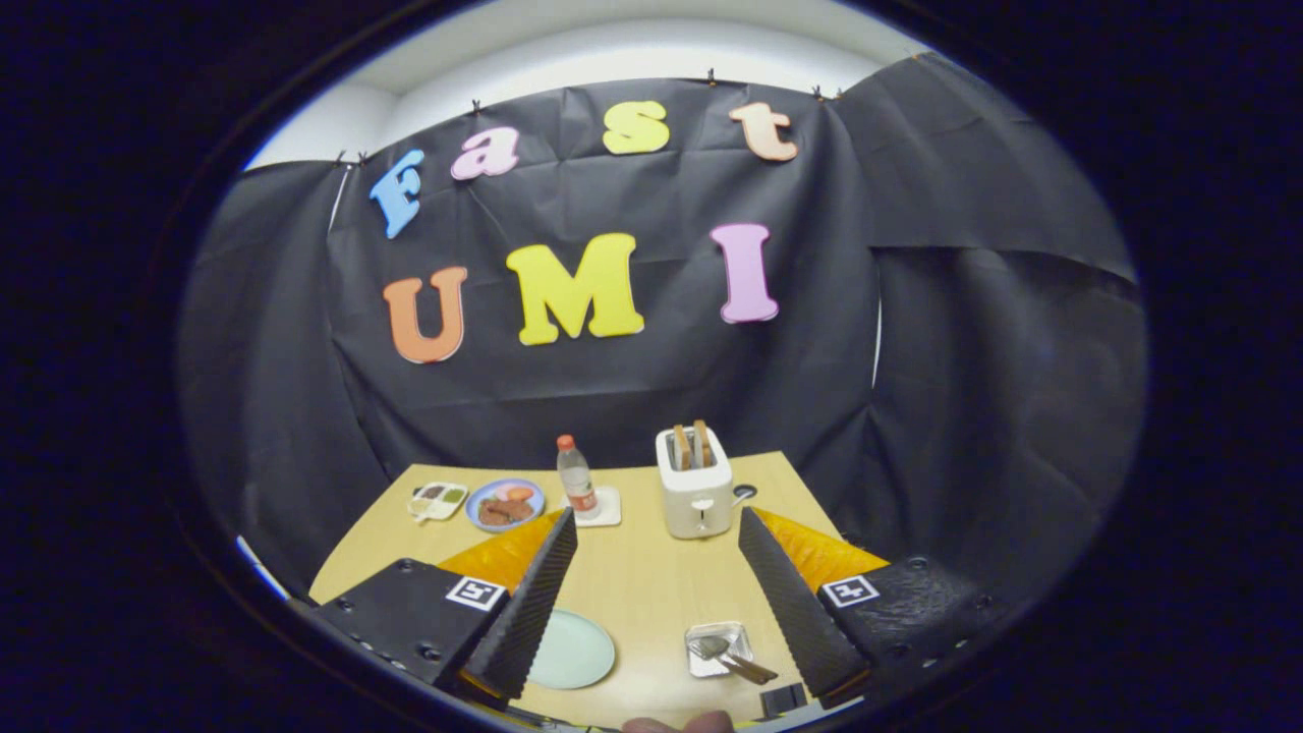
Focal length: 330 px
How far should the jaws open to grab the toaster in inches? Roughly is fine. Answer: Around 4 in across.
